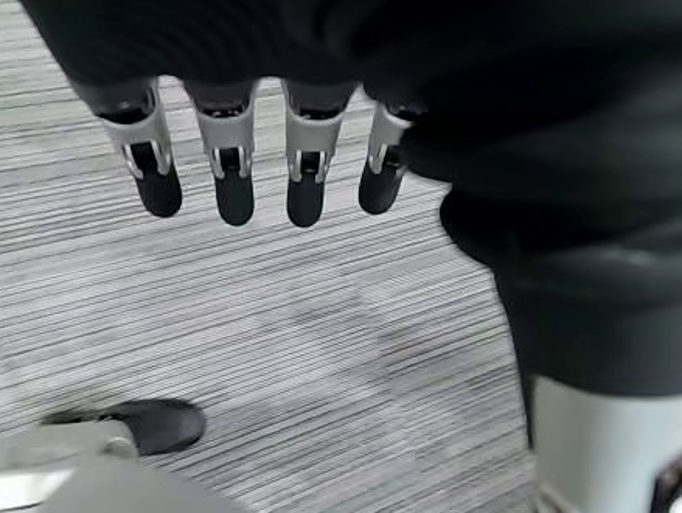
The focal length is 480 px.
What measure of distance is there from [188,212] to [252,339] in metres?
0.18

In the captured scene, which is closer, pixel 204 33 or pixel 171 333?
pixel 204 33

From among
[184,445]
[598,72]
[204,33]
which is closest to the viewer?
[598,72]

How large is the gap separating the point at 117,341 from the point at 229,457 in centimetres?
19.9

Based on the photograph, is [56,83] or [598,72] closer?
[598,72]

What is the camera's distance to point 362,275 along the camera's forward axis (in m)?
0.70

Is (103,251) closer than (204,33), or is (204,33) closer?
(204,33)

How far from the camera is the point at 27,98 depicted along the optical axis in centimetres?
58.6

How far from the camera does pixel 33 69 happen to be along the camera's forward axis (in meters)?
0.60

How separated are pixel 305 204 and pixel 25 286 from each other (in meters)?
0.50

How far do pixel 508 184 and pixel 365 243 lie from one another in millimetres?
661

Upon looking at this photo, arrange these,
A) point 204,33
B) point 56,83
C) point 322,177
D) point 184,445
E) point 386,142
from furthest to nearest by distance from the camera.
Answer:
point 56,83
point 184,445
point 322,177
point 386,142
point 204,33

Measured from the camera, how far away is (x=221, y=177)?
18.2 centimetres

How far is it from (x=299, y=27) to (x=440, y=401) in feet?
2.28

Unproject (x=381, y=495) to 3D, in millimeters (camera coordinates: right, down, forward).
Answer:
(56, 328, 633)

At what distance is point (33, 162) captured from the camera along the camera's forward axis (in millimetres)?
570

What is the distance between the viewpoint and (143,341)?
565 millimetres

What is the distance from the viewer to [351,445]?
2.082 feet

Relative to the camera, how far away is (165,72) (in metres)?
0.09

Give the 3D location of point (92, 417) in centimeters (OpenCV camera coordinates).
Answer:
(-28.9, 18.6, 52.3)

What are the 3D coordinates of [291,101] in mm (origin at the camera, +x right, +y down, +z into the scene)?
(-14, -42, 142)

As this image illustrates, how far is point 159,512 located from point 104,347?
0.44 metres

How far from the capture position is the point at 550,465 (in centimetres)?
6.1
